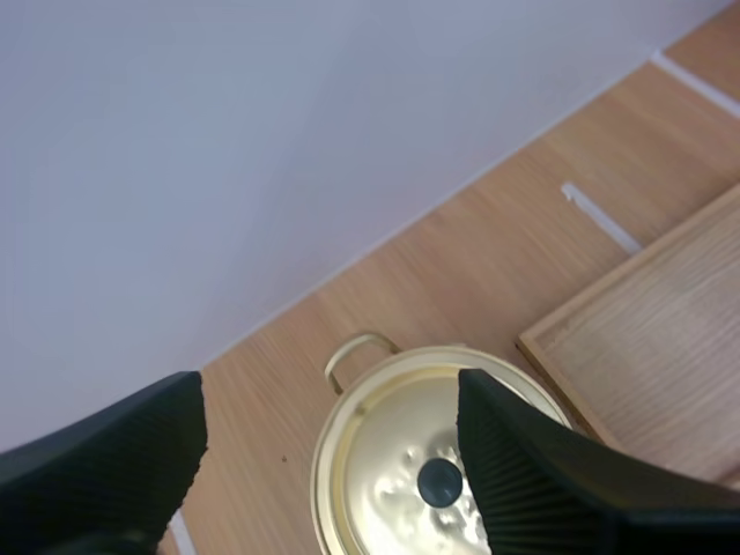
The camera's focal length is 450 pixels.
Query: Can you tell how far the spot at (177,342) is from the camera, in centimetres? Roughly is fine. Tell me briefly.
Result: Relative to the camera, the spot at (177,342) sits at a depth of 37 cm.
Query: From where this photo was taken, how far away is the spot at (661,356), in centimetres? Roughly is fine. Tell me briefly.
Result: Seen from the camera, the spot at (661,356) lies at a depth of 33 cm.
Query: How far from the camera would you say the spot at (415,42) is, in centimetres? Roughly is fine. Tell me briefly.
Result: The spot at (415,42) has a depth from the camera of 27 cm.
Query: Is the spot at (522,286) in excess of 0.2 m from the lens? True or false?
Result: True.
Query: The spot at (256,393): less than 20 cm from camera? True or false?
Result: False.
